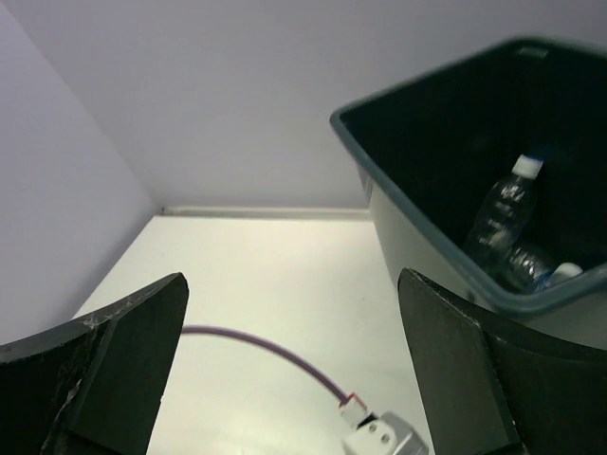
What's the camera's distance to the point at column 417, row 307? 12.3 centimetres.
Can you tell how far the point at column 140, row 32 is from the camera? 69.0 centimetres.
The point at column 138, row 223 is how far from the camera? 103.8 centimetres.
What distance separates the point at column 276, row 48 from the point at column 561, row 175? 47.2 centimetres.
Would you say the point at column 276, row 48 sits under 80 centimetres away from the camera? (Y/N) Y.
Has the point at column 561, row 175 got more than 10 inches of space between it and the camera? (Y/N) Y.
